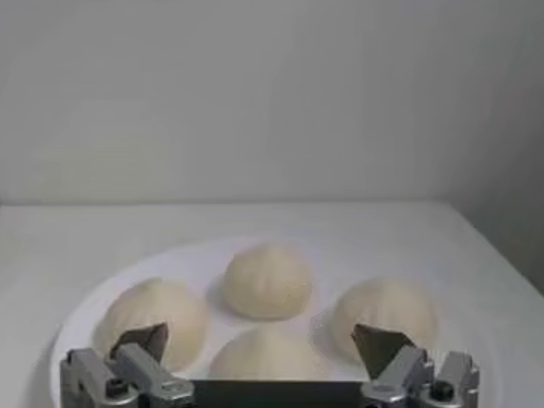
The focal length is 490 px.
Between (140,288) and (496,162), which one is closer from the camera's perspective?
(140,288)

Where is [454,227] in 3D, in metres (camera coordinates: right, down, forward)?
(0.226, 0.029, 0.625)

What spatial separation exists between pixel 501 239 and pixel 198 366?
529 mm

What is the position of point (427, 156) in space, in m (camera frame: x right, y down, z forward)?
(0.204, -0.062, 0.663)

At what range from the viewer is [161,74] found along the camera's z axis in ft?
1.991

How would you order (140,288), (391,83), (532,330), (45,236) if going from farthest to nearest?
1. (391,83)
2. (45,236)
3. (532,330)
4. (140,288)

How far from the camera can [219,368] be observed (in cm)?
31.4

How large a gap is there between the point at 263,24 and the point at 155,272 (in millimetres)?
325

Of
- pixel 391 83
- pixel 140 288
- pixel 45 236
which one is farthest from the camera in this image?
pixel 391 83

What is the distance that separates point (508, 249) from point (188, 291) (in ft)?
1.758

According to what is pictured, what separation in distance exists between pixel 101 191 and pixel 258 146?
225mm

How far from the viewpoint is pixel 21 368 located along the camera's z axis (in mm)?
360

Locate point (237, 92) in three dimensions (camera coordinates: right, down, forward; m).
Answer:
(-0.045, -0.140, 0.619)

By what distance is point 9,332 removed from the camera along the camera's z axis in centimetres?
40.0

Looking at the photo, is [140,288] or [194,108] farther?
[194,108]

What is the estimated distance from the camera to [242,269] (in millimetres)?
406

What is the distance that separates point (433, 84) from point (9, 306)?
53.9 centimetres

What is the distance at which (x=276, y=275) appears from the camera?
0.397 meters

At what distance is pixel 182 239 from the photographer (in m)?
0.571

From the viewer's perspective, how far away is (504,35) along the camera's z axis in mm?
607

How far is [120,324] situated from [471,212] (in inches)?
20.76

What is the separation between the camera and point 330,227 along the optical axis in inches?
24.19

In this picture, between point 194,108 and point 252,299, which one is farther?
point 194,108
